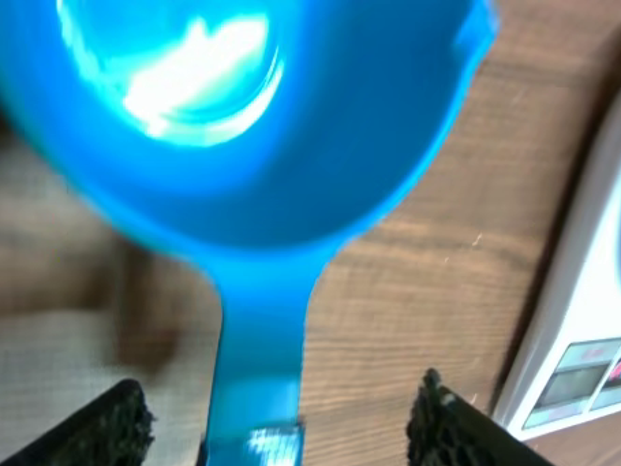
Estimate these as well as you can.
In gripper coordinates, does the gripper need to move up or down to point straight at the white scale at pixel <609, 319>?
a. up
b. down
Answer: b
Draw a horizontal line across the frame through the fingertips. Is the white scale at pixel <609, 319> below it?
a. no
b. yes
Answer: a
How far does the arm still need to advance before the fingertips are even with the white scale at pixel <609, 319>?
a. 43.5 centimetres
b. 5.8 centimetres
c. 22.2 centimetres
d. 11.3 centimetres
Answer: d
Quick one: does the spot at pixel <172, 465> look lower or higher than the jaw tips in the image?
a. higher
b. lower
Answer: b
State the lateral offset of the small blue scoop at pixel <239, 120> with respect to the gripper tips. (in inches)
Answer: 0.5 inches left.
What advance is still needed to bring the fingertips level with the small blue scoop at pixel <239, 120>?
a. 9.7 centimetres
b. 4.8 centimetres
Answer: b
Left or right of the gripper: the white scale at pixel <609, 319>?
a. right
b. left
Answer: a
